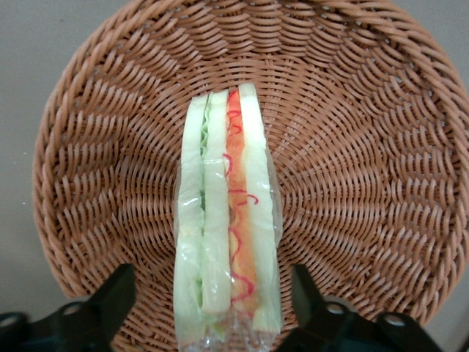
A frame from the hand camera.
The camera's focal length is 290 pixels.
What's the move from fingertips to the basket near (365, 103), per gripper axis? A rough figure will do.
right by 11 centimeters; up by 10 centimeters; forward by 6 centimeters

